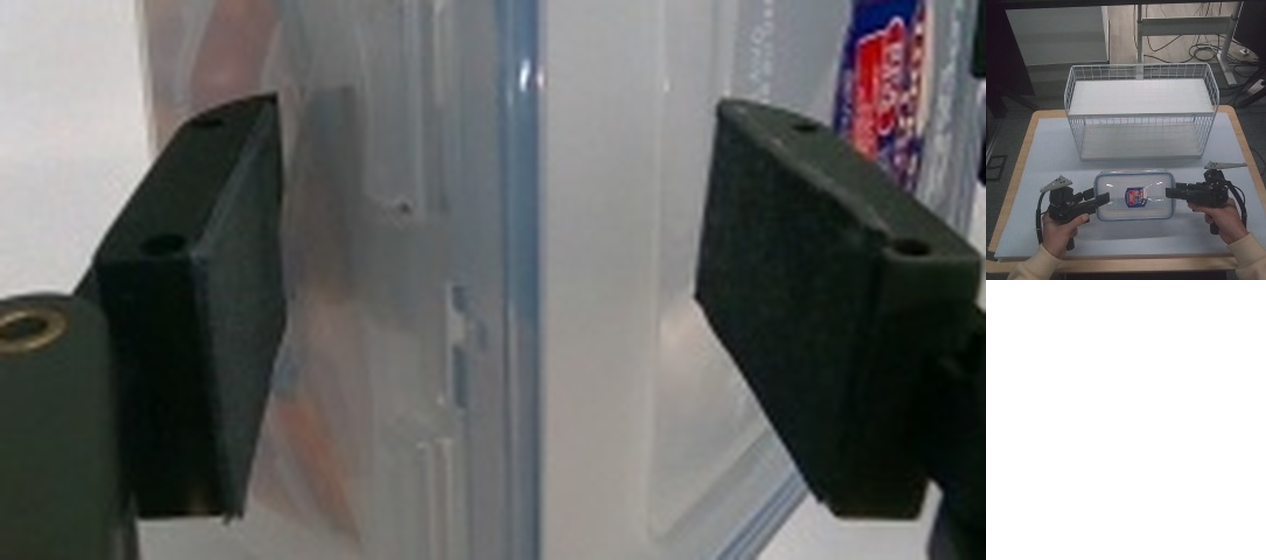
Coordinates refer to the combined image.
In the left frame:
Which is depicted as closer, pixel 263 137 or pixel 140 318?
pixel 140 318

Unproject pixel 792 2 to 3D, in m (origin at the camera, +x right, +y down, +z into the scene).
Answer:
(0.052, -0.049, 0.165)

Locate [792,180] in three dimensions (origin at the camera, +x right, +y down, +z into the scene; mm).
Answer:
(29, -10, 93)

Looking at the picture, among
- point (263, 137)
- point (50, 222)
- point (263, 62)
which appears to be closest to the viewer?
point (263, 137)

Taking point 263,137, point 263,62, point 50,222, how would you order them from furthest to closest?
1. point 50,222
2. point 263,62
3. point 263,137

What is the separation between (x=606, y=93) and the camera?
0.113 meters

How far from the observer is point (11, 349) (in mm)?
70

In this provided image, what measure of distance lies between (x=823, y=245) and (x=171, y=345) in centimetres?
5.9

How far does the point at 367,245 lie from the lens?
0.111 meters

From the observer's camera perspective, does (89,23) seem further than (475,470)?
Yes

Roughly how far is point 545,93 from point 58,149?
0.494ft

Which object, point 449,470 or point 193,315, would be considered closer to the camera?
point 193,315

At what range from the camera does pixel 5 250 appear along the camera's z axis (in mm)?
185

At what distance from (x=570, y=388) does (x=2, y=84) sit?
0.157 metres

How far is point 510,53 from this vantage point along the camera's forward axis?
9.1 cm

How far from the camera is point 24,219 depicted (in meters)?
0.191

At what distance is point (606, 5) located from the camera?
10.8cm

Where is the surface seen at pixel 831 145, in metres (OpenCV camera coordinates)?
(0.035, -0.014, 0.099)

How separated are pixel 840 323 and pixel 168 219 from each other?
0.197ft

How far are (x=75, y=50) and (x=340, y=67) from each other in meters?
0.148

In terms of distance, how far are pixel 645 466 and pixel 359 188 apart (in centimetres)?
7.1

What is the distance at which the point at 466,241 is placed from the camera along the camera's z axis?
0.099 metres

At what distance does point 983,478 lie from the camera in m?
0.076
